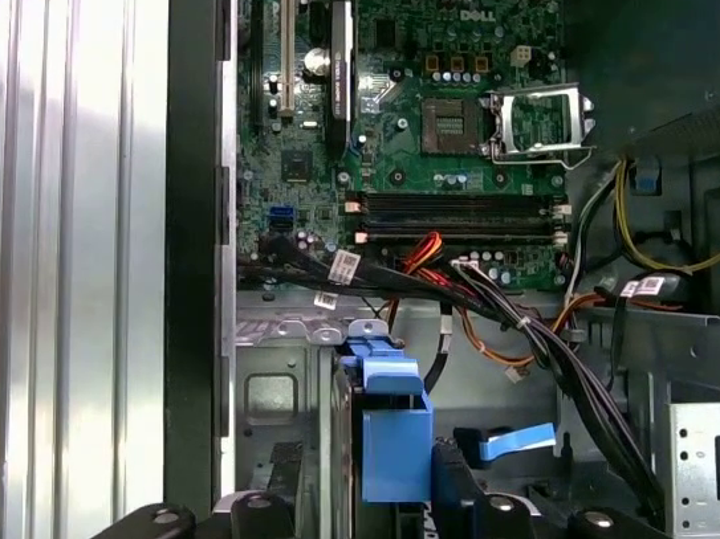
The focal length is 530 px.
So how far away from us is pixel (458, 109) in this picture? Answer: 14.9 in
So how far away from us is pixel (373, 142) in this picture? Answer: 14.6 in
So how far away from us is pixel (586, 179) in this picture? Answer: 15.9 in
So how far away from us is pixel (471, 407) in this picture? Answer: 15.5 in
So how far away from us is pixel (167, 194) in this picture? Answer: 7.9 in
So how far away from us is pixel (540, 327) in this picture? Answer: 12.6 in
